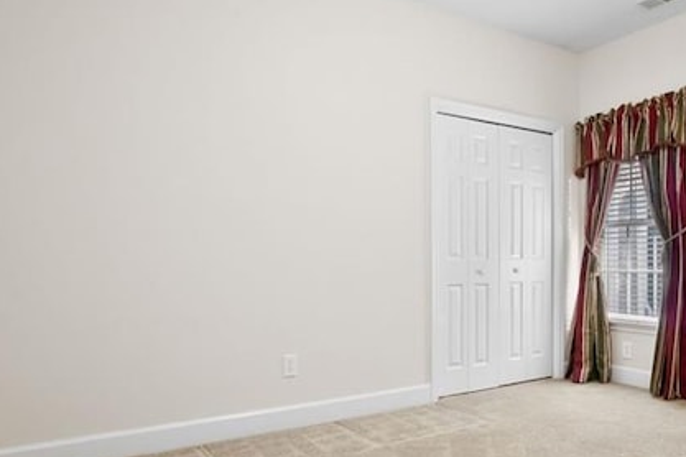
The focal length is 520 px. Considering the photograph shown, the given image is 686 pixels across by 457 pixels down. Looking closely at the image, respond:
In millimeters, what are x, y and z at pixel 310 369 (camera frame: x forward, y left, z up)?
(3284, 196, -884)

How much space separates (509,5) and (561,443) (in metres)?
3.01

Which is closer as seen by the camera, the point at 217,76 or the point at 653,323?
the point at 217,76

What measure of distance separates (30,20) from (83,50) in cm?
23

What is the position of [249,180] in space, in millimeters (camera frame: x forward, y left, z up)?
(3206, 533, 276)

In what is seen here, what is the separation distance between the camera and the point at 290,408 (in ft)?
10.5

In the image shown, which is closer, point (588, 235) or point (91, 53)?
point (91, 53)

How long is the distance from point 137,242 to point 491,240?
2.50m

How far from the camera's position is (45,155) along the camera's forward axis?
2.79 meters

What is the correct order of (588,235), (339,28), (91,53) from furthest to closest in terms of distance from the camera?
1. (588,235)
2. (339,28)
3. (91,53)

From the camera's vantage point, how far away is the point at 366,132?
11.7 feet

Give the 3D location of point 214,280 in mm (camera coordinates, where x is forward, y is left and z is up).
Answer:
(3084, 711, -301)

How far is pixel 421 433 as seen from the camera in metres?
2.98

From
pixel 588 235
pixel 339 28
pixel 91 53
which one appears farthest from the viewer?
pixel 588 235

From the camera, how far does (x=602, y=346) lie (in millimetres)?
4078

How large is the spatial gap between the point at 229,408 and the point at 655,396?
2.99m

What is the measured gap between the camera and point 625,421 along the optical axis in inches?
118

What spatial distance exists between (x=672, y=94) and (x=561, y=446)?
2.77 meters

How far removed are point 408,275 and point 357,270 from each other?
15.8 inches

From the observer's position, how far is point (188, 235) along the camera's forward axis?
3.04m

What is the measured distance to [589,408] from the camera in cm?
333

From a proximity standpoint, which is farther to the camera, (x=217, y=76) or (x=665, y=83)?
(x=665, y=83)

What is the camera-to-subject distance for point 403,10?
3.78 m
